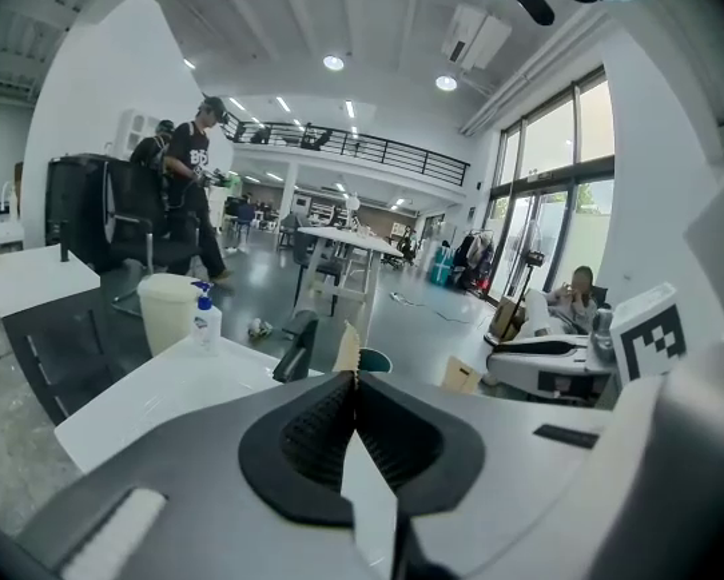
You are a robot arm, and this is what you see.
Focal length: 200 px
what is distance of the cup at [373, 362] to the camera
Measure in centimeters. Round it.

38 centimeters

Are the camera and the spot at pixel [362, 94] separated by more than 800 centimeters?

no

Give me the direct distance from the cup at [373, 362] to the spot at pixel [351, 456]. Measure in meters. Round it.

0.17 meters

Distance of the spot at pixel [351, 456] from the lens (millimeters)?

298 millimeters

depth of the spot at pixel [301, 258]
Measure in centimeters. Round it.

173 centimeters

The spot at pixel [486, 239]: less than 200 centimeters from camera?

no

